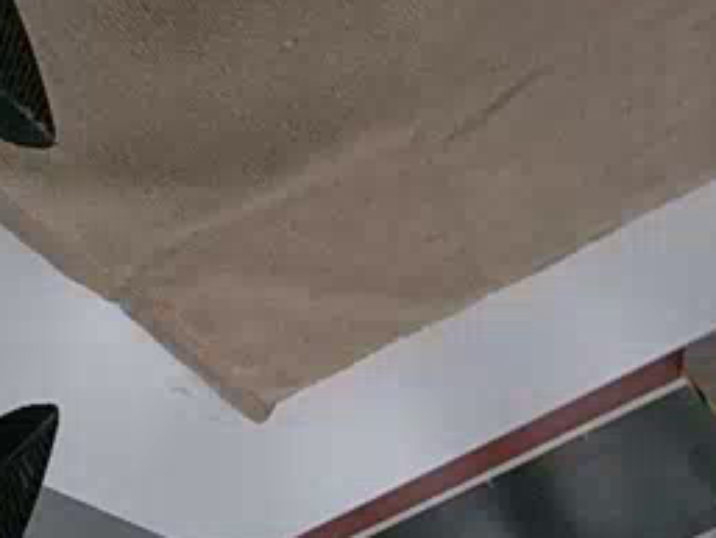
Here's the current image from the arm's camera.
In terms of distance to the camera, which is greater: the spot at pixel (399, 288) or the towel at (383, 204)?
the spot at pixel (399, 288)

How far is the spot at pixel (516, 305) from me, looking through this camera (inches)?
about 19.0 inches

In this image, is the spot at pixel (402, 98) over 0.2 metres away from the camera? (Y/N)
Y

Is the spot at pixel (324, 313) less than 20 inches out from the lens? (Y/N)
Y

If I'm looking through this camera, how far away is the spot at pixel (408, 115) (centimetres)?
about 31.6 centimetres

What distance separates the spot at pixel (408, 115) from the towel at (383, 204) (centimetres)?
about 5.7 centimetres

